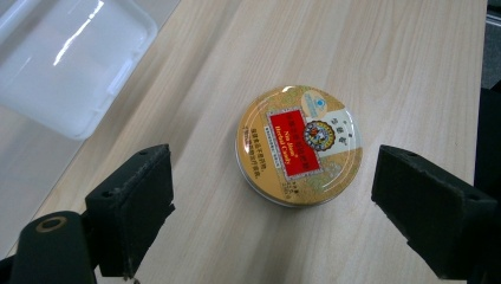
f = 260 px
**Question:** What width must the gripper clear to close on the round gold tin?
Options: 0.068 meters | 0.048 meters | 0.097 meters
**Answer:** 0.068 meters

